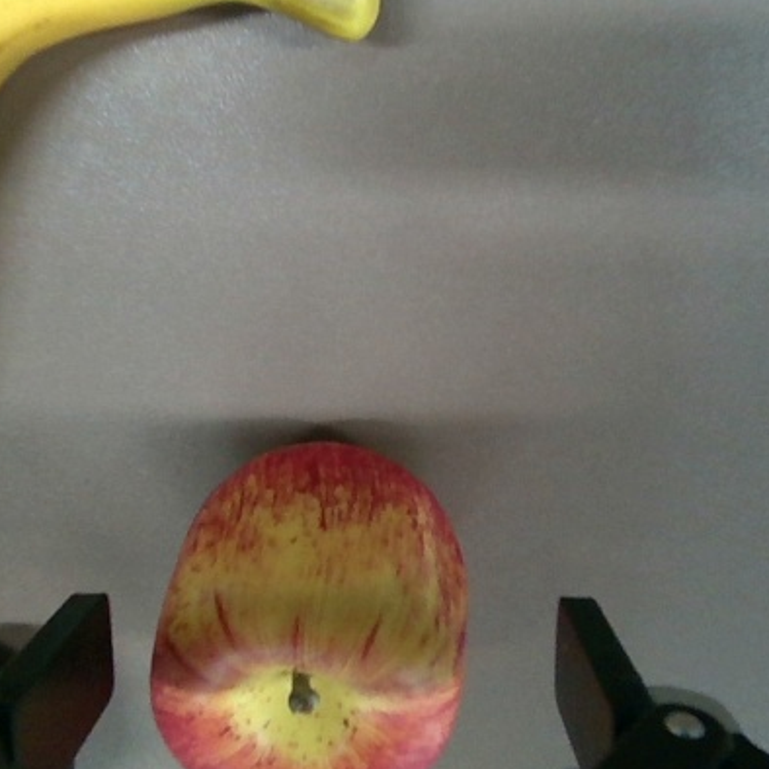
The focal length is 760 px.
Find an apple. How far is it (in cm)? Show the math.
Location: (307, 674)
Opposite edges: (161, 619), (463, 635)
Apparent size = √((463 - 161)² + (635 - 619)²) = 302 px
Real size ≈ 6.0 cm
Depth = focal length · real size / apparent size = 760 · 6.0 / 302 = 15.1 cm
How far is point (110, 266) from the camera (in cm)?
18.5
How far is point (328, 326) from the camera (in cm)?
18.7
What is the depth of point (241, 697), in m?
0.14
